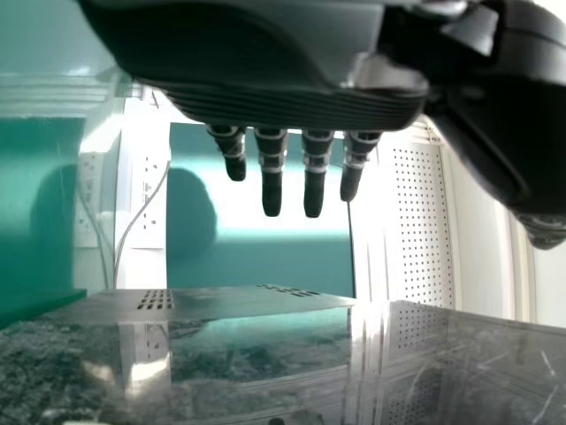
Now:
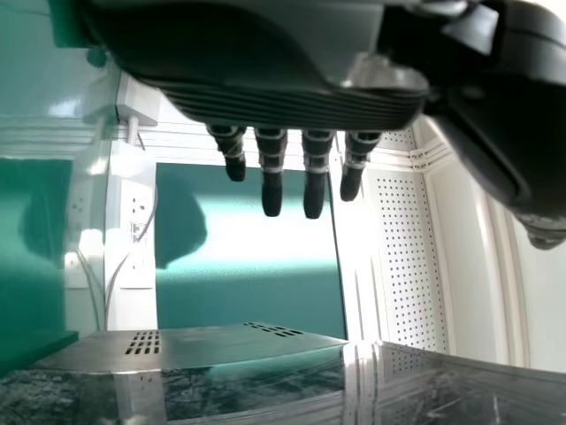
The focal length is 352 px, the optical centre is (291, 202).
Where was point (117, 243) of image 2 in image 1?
[128, 203]
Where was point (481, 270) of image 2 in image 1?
[492, 246]
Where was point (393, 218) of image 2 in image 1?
[408, 189]
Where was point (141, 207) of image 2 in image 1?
[154, 166]
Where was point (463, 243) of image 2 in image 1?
[476, 218]
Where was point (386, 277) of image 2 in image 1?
[397, 246]
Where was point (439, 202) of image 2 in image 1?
[453, 175]
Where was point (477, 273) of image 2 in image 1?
[488, 248]
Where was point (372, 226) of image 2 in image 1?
[386, 195]
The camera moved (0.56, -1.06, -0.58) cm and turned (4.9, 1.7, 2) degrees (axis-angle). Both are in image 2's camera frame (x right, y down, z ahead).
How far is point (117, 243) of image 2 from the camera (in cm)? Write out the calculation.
Match in image 1: (128, 203)
Lens distortion: too large to triangulate
Depth ≈ 44.9 cm
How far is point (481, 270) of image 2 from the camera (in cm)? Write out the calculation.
Match in image 1: (492, 246)
Lens distortion: too large to triangulate
Depth ≈ 70.6 cm
